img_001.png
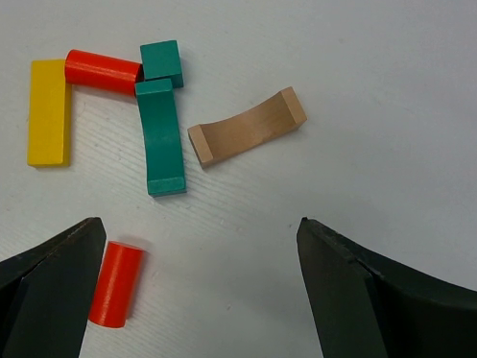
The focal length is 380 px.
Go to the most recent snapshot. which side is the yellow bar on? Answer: Left
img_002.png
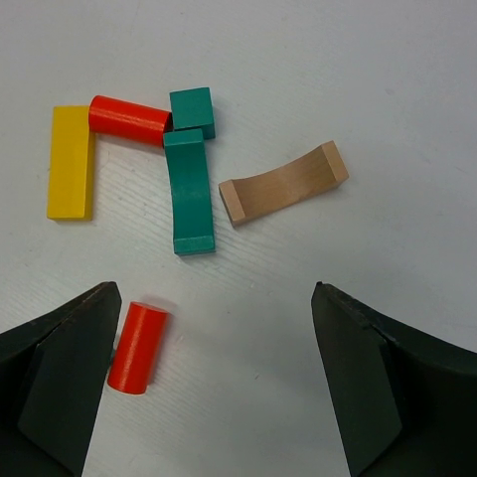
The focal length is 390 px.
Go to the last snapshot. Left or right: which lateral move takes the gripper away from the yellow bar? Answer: Right
